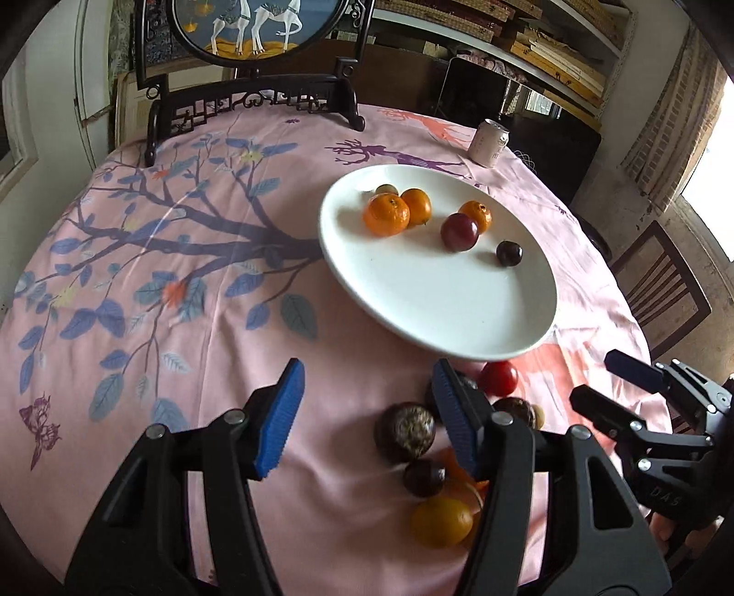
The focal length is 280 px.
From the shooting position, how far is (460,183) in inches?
13.25

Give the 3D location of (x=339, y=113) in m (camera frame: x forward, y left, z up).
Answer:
(0.503, 0.057, 0.369)

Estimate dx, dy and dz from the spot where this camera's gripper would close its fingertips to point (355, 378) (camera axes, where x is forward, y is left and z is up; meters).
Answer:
(0.060, 0.008, -0.026)

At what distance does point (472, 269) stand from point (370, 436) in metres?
0.19

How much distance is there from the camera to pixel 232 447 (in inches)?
2.35

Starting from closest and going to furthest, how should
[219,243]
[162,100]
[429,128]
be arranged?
[219,243], [162,100], [429,128]

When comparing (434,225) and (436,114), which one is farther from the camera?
(436,114)

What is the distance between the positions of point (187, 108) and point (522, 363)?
0.59 m

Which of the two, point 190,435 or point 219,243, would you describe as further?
point 219,243

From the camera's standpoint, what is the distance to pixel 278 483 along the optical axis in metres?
0.14

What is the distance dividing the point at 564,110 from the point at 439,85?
691mm

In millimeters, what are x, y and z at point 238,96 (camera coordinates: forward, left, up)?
(366, 223, 339)

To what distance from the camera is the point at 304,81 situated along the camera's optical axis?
1.306 feet

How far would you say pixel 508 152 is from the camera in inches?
22.86

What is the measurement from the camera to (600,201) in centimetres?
112.2

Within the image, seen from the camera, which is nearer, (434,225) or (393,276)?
(393,276)

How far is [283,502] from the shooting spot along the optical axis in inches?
5.08

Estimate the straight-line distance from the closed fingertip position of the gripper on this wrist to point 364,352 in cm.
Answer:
7.4

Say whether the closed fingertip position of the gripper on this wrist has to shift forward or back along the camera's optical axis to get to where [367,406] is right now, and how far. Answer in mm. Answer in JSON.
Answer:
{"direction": "forward", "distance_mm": 50}

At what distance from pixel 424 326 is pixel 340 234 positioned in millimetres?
109

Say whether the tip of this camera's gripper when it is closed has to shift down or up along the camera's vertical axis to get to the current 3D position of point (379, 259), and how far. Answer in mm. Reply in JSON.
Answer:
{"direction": "up", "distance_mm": 63}

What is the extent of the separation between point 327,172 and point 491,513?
1.182ft

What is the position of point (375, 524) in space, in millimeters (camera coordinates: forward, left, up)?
(130, -5, -144)

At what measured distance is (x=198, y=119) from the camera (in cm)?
35.9

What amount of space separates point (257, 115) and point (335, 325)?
46.7 centimetres

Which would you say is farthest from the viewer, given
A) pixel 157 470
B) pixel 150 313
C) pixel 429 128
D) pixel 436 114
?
pixel 436 114

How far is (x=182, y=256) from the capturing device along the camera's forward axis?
0.22 meters
